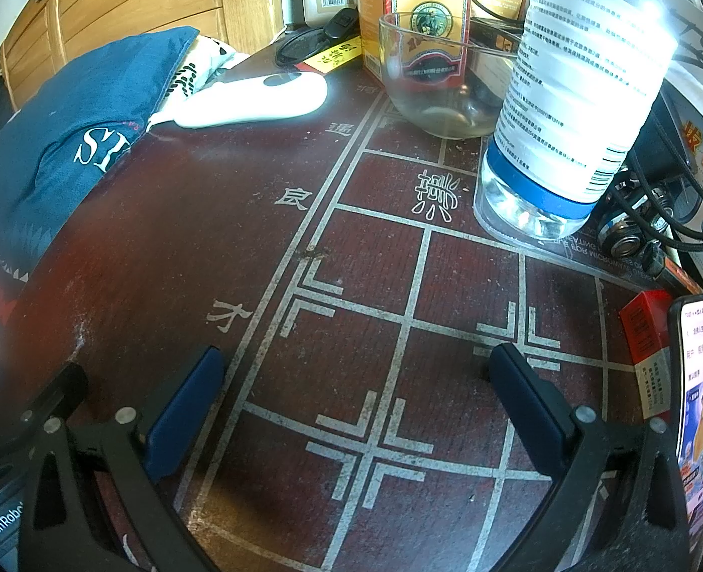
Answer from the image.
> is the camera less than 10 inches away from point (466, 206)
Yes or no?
Yes.
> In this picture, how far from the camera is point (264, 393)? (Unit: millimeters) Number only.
117
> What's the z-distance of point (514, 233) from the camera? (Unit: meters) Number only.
0.156
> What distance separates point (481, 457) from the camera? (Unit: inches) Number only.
4.0
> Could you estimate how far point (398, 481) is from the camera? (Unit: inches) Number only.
3.9
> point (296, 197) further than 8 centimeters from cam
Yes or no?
Yes.
